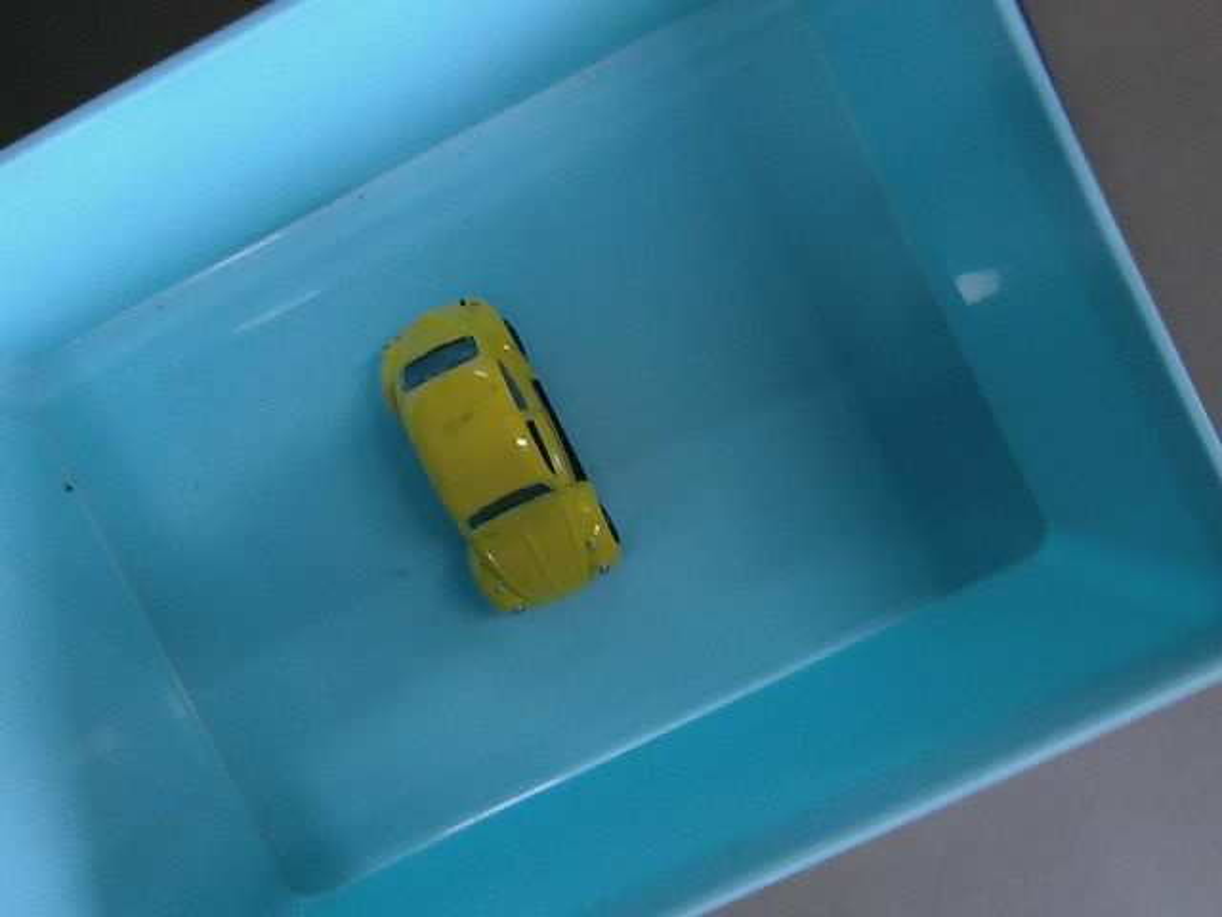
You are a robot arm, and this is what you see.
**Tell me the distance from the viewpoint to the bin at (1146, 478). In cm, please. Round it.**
around 23 cm

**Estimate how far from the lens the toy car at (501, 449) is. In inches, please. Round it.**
around 11 in

